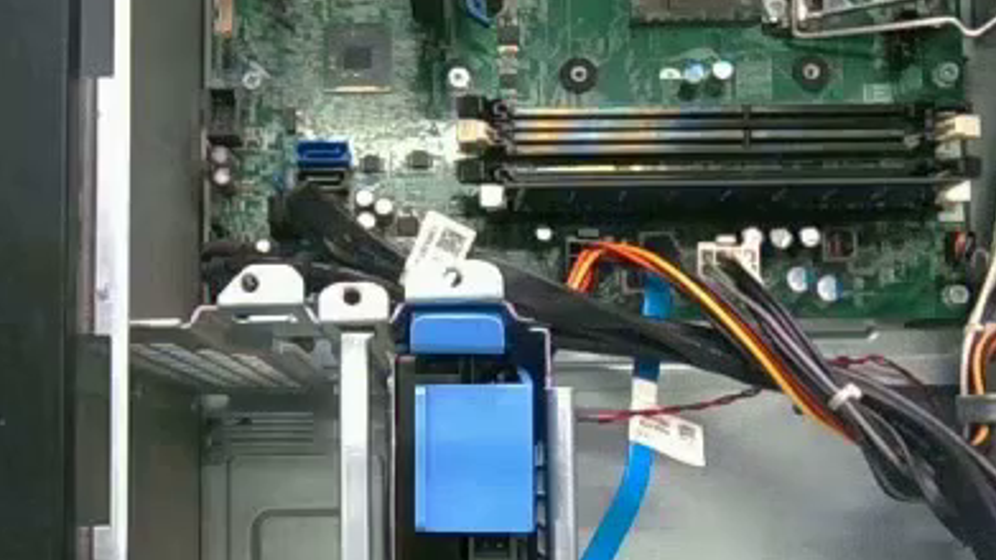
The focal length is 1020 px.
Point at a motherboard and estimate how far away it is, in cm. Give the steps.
Pixel: (500, 11)
Edge pixels: (210, 58), (964, 58)
Size in the image = 964 − 210 = 754 px
True size ≈ 23.7 cm
Distance = focal length × true size ÷ size in the image = 1020 × 23.7 ÷ 754 = 32.1 cm
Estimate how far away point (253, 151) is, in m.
0.31
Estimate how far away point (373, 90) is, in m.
0.32
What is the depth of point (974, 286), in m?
0.32
